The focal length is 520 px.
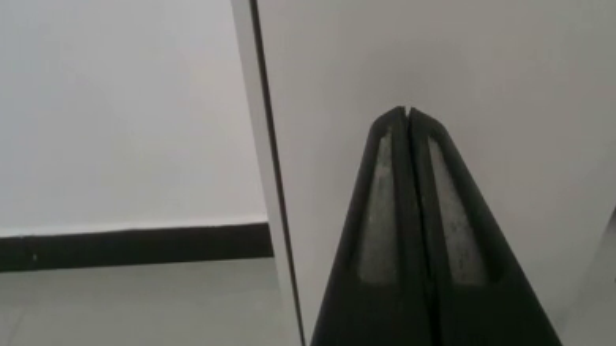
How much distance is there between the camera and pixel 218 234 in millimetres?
588

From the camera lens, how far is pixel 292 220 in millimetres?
272

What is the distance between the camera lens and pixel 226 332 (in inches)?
21.87

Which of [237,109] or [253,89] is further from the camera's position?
[237,109]

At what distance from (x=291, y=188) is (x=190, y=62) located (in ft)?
0.801

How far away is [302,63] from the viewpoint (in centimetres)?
21.0

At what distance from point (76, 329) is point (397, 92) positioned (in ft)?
1.606

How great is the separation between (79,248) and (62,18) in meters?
0.271

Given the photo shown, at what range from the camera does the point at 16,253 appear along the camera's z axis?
0.608 metres

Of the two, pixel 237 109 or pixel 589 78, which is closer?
pixel 589 78

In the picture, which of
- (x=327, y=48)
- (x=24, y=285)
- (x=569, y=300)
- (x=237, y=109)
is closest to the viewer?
(x=327, y=48)

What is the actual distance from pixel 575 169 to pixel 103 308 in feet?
1.660

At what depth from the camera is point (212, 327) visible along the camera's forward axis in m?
0.560

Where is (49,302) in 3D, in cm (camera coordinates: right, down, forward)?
(-27.5, 13.8, 60.0)

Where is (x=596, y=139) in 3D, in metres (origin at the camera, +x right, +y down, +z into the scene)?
(0.143, -0.016, 0.245)

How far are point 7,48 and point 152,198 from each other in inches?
7.48

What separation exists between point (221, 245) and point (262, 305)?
8.1cm

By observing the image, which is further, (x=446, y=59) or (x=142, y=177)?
(x=142, y=177)

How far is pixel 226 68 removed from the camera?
46.1 cm

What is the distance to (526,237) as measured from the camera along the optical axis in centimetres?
29.3

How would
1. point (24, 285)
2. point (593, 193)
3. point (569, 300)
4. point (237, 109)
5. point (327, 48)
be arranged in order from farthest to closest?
1. point (24, 285)
2. point (237, 109)
3. point (569, 300)
4. point (593, 193)
5. point (327, 48)

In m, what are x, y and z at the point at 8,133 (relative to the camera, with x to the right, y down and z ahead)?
(-0.275, -0.038, 0.513)

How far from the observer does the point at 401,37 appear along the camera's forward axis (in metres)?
0.204
